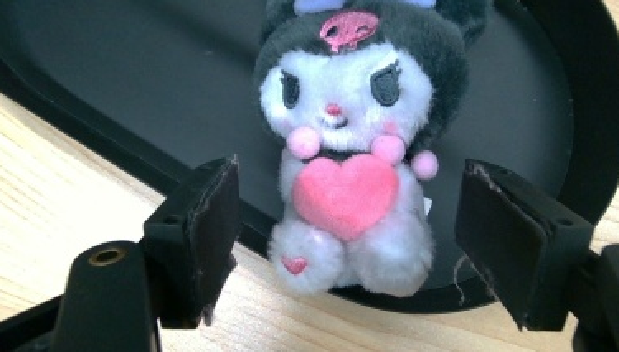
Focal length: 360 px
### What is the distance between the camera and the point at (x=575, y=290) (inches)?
Close to 2.6 inches.

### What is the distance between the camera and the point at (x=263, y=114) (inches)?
Close to 4.9 inches.

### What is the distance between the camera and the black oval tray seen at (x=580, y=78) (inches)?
Close to 5.7 inches.

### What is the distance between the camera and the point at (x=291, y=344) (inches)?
Close to 5.9 inches.

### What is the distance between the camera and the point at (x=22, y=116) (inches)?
Close to 6.6 inches.

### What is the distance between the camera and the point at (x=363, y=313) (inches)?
Close to 5.9 inches.

